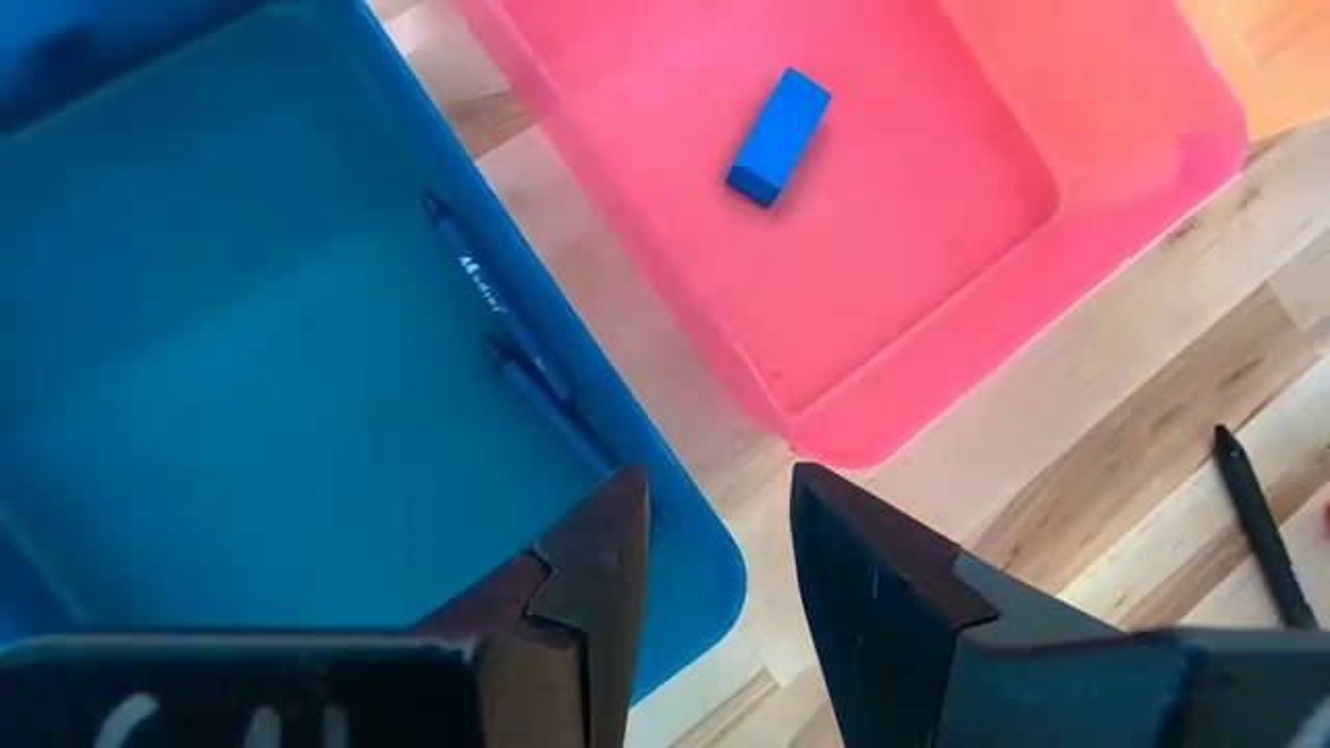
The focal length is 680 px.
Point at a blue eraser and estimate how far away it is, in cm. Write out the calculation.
Position in the image: (780, 138)
Endpoints: (746, 195), (811, 79)
Apparent span = √((811 − 746)² + (195 − 79)²) = 133 px
Real span ≈ 5.0 cm
Distance from the camera = focal length × real span ÷ apparent span = 680 × 5.0 ÷ 133 = 25.6 cm
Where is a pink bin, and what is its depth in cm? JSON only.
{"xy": [977, 227], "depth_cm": 27.1}
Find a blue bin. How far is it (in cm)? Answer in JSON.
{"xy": [248, 439], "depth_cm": 22.0}
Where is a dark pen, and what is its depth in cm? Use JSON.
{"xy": [520, 329], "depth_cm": 23.1}
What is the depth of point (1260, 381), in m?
0.291
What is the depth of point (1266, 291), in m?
0.295
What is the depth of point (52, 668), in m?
0.035
